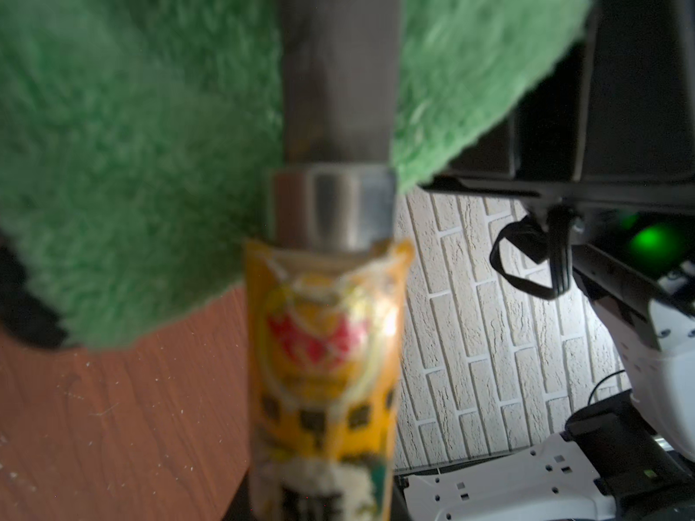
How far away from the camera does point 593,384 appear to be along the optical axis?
0.648 meters

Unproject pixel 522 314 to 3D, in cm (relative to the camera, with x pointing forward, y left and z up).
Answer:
(62.5, -34.5, -10.2)

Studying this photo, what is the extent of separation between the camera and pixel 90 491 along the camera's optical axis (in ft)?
0.455

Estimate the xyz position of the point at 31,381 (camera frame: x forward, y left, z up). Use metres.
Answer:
(0.126, 0.156, -0.055)

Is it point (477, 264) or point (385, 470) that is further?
point (477, 264)

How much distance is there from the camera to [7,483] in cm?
10.8

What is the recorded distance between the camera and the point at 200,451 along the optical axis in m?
0.227

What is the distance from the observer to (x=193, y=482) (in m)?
0.211

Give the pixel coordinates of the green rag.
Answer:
(109, 179)

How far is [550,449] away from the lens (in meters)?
0.336

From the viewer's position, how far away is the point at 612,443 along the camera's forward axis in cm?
31.2

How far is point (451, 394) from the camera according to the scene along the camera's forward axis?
65.7 cm

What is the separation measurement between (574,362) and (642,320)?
55.3cm

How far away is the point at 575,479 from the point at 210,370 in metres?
0.372

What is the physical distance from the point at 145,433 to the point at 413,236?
1.705 ft

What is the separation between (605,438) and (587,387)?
411mm

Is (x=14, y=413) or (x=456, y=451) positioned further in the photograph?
(x=456, y=451)

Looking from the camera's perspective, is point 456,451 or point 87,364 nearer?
point 87,364
